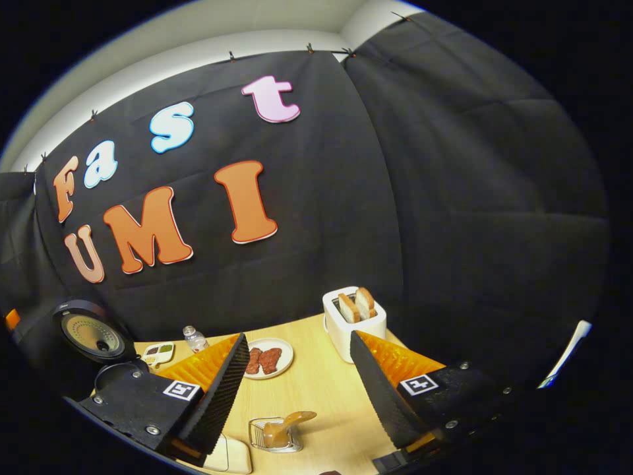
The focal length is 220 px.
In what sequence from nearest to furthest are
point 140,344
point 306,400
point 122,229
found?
point 306,400 → point 122,229 → point 140,344

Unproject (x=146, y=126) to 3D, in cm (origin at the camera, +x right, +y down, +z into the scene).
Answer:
(-66.3, -52.4, 51.4)

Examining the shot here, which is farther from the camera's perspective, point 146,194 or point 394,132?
point 394,132

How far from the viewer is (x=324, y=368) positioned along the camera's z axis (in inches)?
19.06

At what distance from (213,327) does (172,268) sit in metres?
0.34

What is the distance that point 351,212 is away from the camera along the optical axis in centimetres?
78.7

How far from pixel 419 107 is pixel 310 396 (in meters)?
1.04

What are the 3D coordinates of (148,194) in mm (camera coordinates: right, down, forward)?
(-616, -190, 578)

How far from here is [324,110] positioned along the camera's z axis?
2.252 feet

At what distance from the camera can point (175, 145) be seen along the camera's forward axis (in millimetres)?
575

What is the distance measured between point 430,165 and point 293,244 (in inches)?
23.18

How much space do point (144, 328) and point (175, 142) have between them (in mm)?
975

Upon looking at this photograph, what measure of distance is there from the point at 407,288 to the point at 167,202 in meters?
1.07

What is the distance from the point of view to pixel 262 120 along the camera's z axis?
25.44 inches

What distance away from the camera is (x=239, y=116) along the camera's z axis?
618 millimetres

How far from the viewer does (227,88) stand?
1.890ft

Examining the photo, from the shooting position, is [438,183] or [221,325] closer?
[438,183]

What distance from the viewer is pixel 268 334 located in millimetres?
709

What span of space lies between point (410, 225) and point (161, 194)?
0.96m

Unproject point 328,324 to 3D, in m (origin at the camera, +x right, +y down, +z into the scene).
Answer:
(0.040, 0.299, 0.589)

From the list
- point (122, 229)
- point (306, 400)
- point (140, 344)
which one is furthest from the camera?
point (140, 344)

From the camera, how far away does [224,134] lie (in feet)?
2.04

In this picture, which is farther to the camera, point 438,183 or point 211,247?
point 211,247
